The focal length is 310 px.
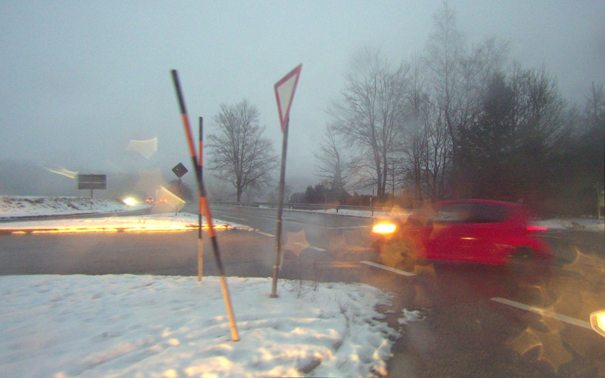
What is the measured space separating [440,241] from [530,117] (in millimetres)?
22723

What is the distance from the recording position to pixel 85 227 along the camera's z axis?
1039 centimetres

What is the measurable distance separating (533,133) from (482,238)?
19.9m

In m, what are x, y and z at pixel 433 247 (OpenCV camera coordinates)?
(2.74, 1.16, 6.60)

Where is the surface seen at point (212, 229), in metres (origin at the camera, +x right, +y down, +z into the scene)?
(-3.75, 1.50, 12.63)

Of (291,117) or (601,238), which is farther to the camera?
(601,238)

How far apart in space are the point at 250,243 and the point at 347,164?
26.9 metres

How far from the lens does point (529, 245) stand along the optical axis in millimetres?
6019

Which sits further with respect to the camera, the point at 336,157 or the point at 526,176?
the point at 336,157

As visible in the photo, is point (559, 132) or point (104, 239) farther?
point (559, 132)

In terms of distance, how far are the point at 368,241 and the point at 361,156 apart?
23442 mm

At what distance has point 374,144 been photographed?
3190cm

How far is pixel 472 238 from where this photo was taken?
20.9 ft

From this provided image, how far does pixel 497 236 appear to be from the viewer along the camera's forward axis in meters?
6.20

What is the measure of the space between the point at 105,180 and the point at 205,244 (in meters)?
25.8

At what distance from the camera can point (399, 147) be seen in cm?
2291

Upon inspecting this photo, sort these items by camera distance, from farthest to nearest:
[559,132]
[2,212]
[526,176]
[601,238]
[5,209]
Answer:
[526,176] > [559,132] > [5,209] > [2,212] > [601,238]

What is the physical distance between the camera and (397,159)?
74.0 feet

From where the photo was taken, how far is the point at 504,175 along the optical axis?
2296 centimetres

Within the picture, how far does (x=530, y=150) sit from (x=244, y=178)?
36.3 metres

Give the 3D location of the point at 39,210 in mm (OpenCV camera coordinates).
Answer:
(-18223, 1242, 21289)

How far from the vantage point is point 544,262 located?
5.89 m

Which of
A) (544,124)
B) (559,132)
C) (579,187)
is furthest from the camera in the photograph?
(579,187)
